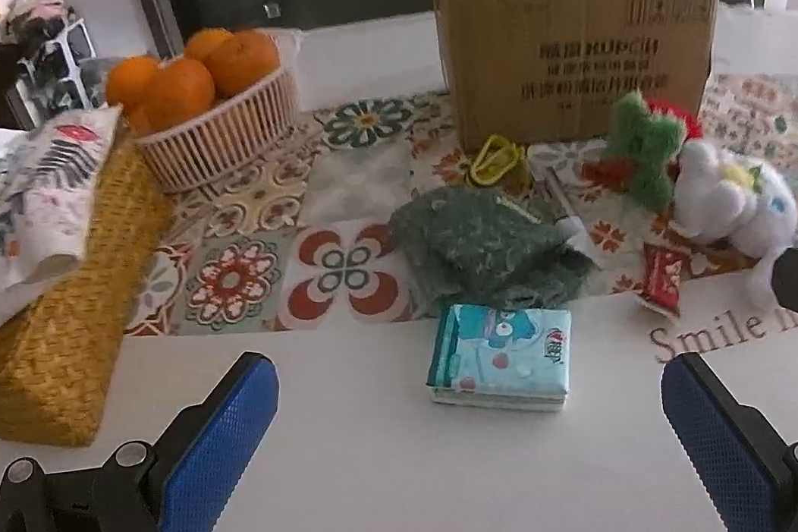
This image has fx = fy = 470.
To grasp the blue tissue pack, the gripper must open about 7 cm.
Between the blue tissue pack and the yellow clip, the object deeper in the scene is the yellow clip.
